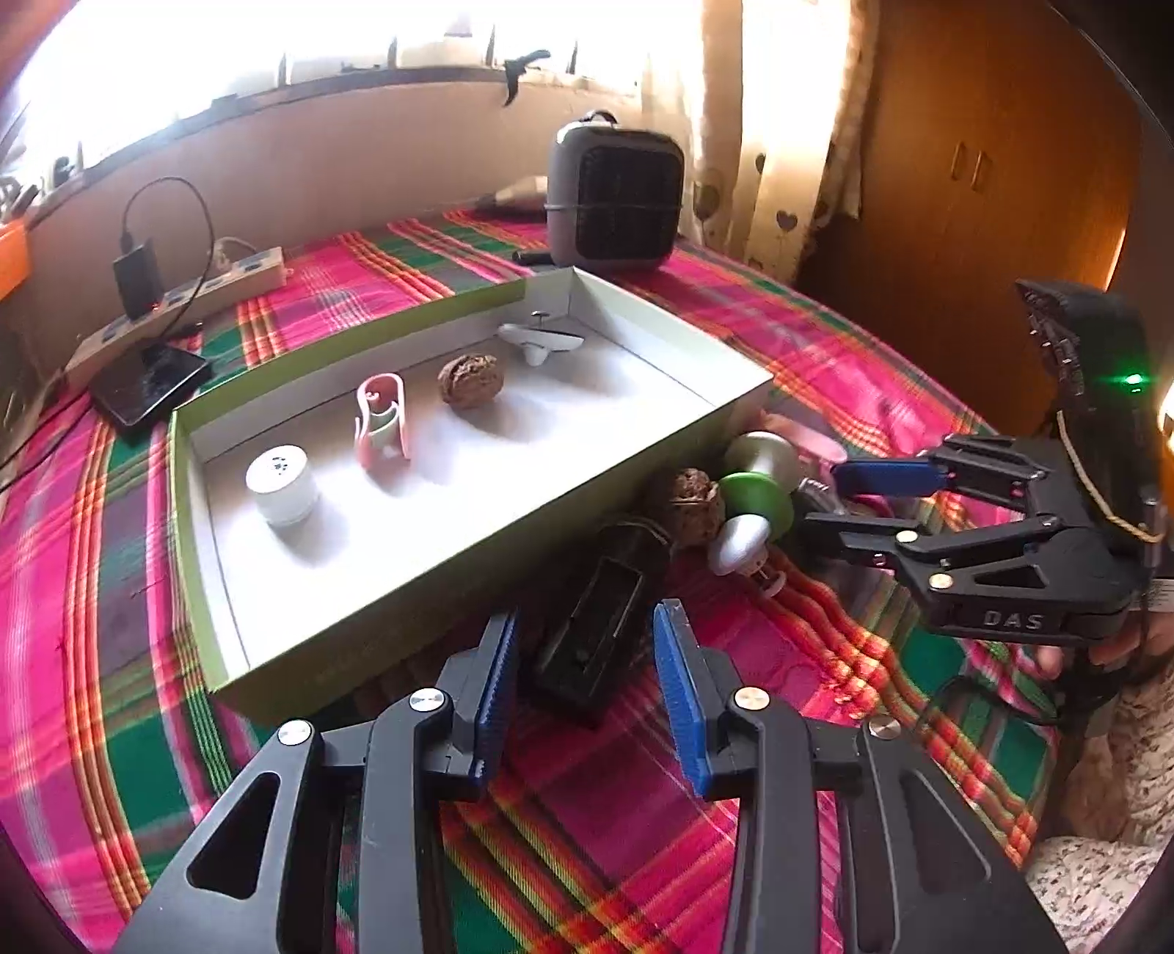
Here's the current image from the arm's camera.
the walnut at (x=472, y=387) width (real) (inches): 1.1
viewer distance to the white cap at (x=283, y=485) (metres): 0.137
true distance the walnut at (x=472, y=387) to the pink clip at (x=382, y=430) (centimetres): 4.4
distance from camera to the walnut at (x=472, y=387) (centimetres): 18.9
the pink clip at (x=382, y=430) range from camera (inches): 6.6
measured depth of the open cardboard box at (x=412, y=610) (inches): 4.3
